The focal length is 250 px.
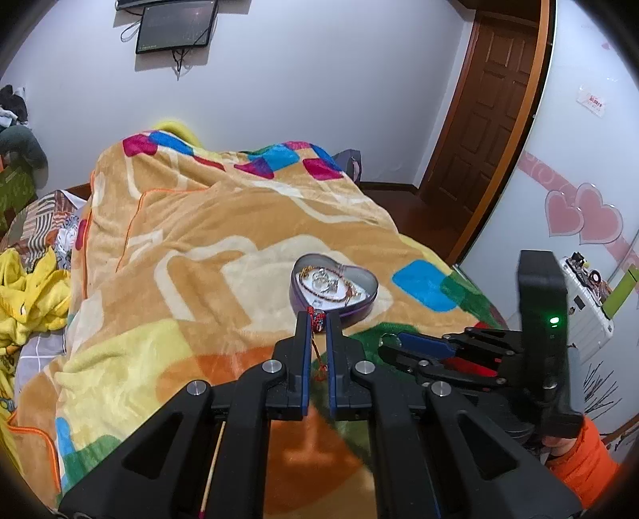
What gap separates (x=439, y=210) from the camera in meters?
1.97

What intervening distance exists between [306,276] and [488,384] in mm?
218

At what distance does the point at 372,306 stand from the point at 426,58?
6.647ft

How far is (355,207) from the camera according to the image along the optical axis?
2.145 ft

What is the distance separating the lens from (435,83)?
1.48 m

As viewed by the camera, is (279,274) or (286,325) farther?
(279,274)

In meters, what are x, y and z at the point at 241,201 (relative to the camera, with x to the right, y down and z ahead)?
(-0.122, -0.086, 0.359)

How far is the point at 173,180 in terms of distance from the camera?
1.502 feet

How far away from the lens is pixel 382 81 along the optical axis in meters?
1.35

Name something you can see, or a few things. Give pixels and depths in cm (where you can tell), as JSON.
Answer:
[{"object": "beaded red cord", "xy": [318, 317]}, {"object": "patchwork blanket", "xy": [192, 256], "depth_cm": 28.4}]

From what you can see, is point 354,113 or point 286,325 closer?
point 286,325

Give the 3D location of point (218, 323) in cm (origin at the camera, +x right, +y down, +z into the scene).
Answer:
(-10.2, 6.6, 22.6)

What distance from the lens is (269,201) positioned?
381 mm

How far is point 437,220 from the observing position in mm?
1907

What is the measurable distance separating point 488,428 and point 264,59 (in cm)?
152.7

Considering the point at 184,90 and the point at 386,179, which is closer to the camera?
the point at 184,90

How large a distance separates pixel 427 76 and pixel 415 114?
364 mm

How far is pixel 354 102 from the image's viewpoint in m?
1.41
